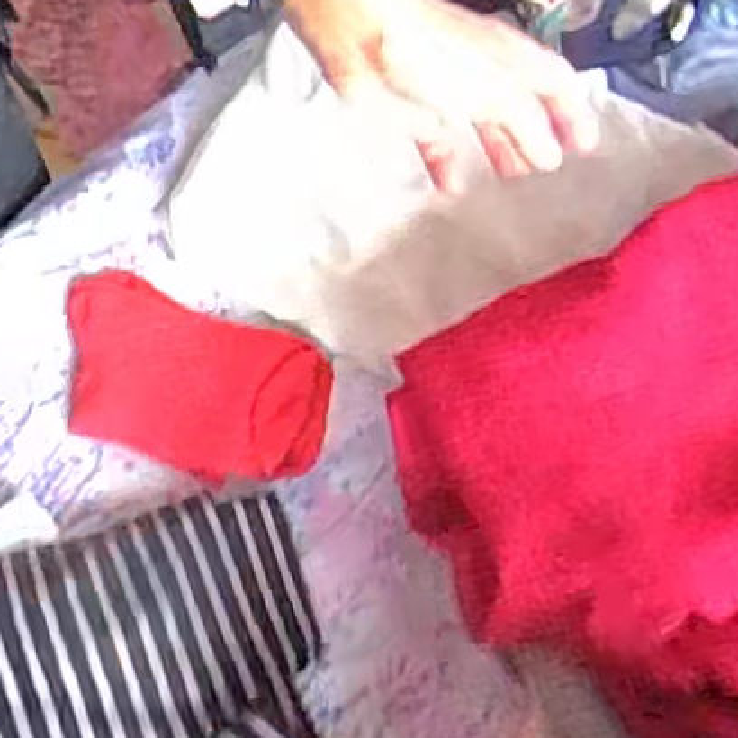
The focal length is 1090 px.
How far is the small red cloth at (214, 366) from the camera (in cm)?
59.1
